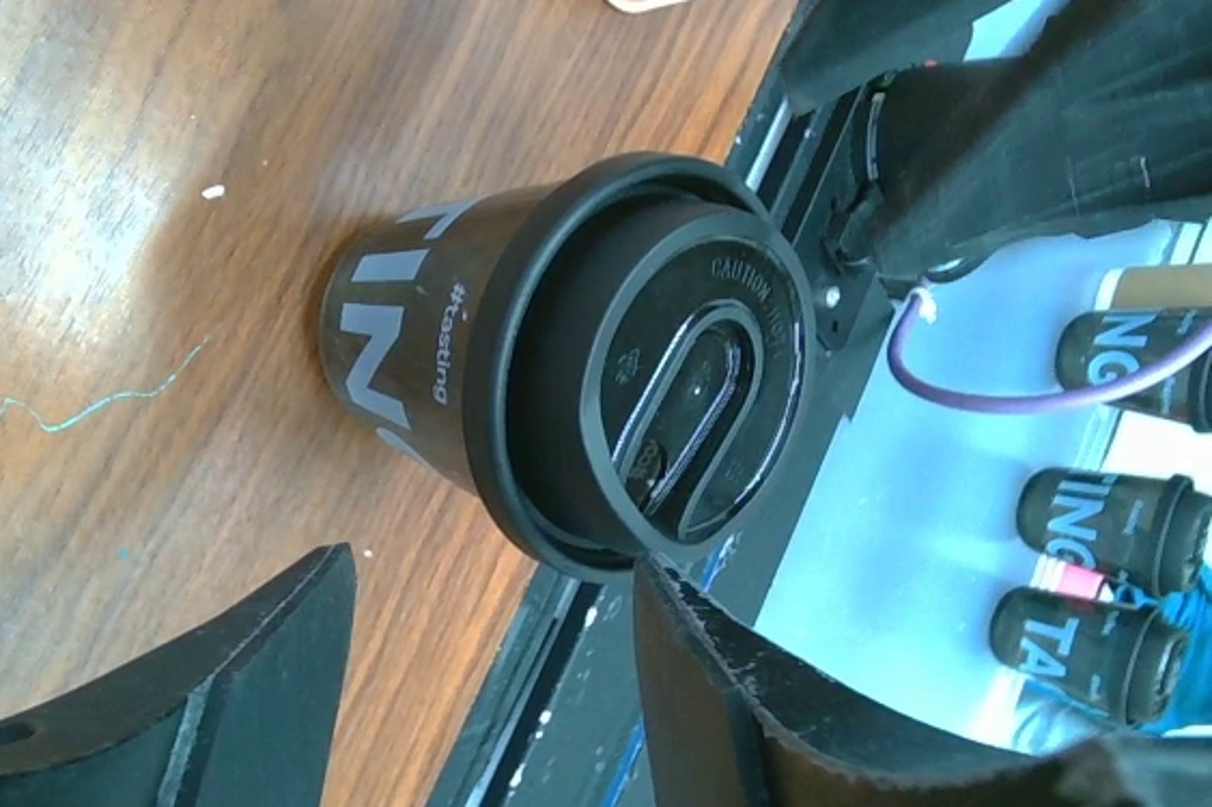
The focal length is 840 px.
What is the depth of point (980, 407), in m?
0.341
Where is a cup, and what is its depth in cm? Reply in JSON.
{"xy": [1133, 528], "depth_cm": 57.2}
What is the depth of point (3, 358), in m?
0.181
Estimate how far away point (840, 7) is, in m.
0.161
